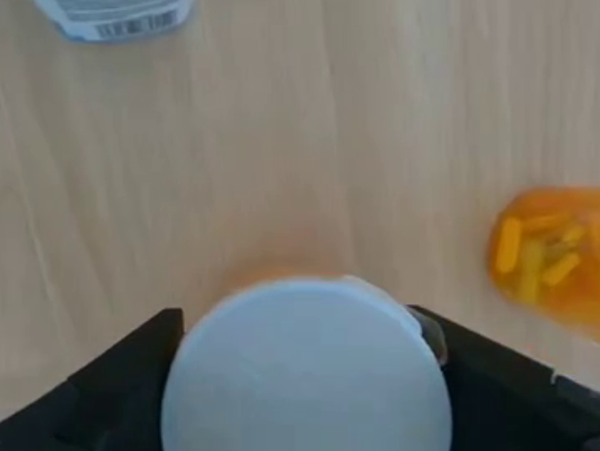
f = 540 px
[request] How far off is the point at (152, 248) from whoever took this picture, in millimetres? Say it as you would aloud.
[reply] one hundred forty-six millimetres
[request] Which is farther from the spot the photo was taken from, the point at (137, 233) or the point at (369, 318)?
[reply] the point at (137, 233)
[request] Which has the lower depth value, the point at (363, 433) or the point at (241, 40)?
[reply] the point at (363, 433)
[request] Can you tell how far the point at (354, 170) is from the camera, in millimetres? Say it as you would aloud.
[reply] one hundred fifty-seven millimetres
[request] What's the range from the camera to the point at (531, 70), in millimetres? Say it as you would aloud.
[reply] one hundred sixty-six millimetres
